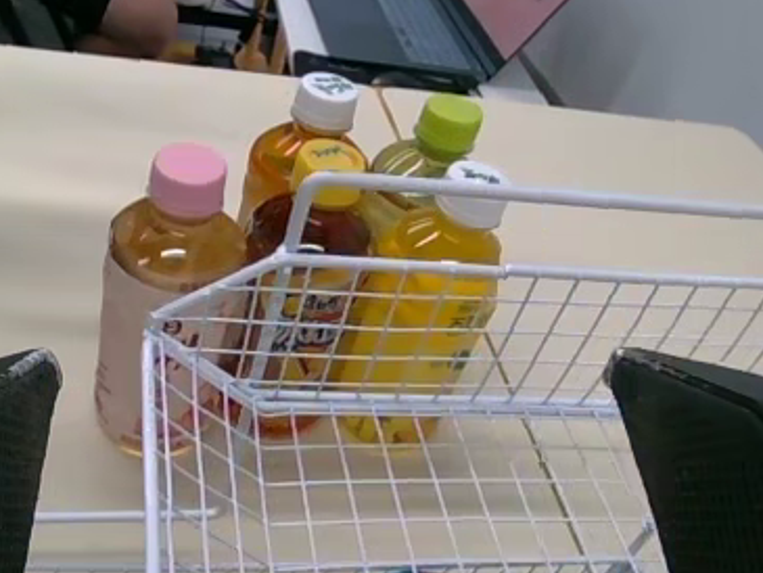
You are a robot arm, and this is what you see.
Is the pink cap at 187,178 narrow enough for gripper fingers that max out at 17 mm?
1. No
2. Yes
1. No
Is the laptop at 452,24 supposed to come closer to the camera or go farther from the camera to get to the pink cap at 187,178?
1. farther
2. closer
2. closer
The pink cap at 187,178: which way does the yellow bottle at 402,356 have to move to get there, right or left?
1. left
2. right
1. left
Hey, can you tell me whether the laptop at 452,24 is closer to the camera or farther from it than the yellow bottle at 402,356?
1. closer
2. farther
2. farther
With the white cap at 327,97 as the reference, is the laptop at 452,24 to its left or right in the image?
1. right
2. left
1. right
